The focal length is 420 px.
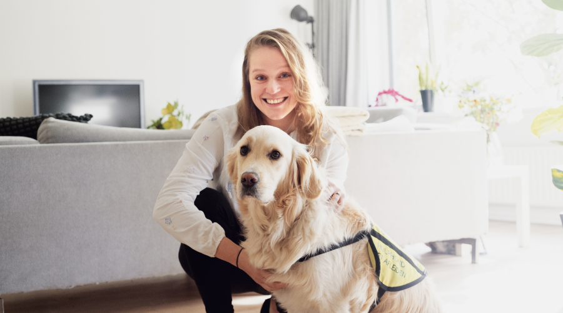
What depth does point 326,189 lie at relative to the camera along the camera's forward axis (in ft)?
4.33

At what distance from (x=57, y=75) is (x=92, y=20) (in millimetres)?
892

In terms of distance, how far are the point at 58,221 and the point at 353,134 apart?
1.59 m

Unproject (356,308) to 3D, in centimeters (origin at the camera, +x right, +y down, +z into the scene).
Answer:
(23, 46, 126)

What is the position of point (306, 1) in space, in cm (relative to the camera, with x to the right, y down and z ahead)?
(43, -268, 721)

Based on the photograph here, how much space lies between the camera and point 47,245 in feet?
6.39

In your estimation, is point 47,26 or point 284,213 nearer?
point 284,213

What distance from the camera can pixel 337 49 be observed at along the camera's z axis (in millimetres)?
6590

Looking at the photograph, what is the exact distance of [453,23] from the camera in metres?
5.41

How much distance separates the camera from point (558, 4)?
41.2 inches

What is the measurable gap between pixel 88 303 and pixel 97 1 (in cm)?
489

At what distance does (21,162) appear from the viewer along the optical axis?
192 centimetres

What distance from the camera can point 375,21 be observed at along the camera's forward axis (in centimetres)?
634

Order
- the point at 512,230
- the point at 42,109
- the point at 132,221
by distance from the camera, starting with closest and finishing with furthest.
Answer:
1. the point at 132,221
2. the point at 512,230
3. the point at 42,109

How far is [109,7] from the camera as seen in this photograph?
589 cm

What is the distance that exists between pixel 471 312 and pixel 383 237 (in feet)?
3.33

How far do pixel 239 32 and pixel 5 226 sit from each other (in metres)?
5.46

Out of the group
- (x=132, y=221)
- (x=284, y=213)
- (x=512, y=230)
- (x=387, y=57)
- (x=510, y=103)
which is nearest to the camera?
(x=284, y=213)

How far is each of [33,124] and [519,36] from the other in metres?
4.75

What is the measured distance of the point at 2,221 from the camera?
6.16ft

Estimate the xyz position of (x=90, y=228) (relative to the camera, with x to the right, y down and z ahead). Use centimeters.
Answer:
(-92, 35, 201)

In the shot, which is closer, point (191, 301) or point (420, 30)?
point (191, 301)

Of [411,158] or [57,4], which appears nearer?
[411,158]
